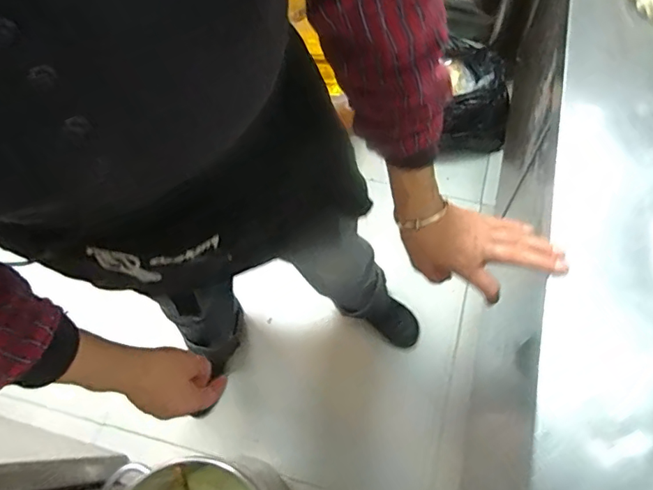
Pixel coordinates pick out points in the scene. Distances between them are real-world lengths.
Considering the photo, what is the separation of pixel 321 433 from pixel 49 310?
981mm

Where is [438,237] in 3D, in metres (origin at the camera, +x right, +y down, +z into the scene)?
(0.125, -0.010, 0.510)

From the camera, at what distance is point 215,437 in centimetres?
131.8

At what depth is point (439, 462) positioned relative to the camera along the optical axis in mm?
1193

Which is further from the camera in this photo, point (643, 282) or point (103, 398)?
point (103, 398)

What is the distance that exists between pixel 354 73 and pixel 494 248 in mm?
240

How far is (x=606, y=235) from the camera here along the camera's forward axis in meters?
0.527

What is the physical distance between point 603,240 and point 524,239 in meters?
0.112

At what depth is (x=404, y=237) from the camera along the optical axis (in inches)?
20.17

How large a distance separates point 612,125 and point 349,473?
1017 millimetres

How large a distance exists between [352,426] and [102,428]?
61.6 centimetres

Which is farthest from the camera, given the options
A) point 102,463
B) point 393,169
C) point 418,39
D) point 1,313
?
point 102,463

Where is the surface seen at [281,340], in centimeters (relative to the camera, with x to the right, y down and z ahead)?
(-11.0, 25.8, 141.3)

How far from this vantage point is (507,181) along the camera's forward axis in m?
1.309

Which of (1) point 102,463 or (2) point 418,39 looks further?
(1) point 102,463

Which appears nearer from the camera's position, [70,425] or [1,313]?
[1,313]

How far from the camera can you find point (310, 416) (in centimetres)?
132.0

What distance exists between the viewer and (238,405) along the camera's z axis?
4.373 ft

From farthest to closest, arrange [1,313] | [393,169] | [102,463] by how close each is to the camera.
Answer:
[102,463] → [393,169] → [1,313]

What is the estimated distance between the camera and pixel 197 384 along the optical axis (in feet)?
1.911

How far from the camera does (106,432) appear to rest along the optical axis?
1.315 m

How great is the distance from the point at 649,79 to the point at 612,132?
3.87 inches

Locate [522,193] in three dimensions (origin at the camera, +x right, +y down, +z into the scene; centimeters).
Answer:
(37.1, -9.8, 85.2)
